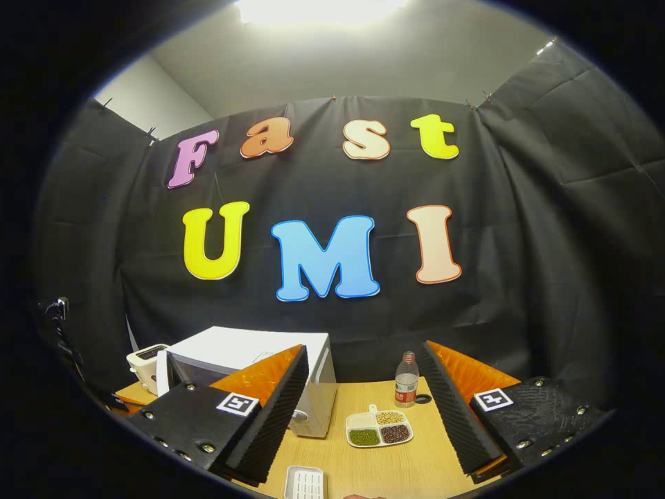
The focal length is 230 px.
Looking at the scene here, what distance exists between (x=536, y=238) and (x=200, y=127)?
5.041 feet

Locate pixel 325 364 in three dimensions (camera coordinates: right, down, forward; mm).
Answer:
(-26, 339, 509)

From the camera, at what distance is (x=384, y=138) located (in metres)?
0.748

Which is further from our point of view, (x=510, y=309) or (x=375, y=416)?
(x=510, y=309)

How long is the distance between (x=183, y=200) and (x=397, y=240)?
876 mm

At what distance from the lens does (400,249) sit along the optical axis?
0.713 meters

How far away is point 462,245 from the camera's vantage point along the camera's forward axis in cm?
68.5

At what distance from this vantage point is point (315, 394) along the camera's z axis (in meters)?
0.372

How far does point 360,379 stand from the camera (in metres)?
0.664

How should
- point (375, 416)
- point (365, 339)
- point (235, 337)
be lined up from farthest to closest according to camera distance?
point (365, 339) > point (235, 337) > point (375, 416)

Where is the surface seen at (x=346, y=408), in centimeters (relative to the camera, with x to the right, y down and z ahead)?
(2.2, 52.4, 48.6)

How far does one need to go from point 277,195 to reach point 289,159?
167 millimetres

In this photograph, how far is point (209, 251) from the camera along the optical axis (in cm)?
73.0

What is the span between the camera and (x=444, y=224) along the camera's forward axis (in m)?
0.699

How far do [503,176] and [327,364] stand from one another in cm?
98.3

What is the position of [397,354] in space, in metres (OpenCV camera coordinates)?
(0.215, 0.414, 0.665)

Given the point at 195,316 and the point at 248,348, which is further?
the point at 195,316

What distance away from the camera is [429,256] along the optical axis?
69.6cm

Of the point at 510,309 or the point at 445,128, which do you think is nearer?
the point at 510,309

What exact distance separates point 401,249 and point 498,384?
2.199 feet

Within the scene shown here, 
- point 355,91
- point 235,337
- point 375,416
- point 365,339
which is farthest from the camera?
point 355,91

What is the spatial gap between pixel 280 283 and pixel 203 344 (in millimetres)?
347

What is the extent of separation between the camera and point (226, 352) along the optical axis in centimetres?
46.0
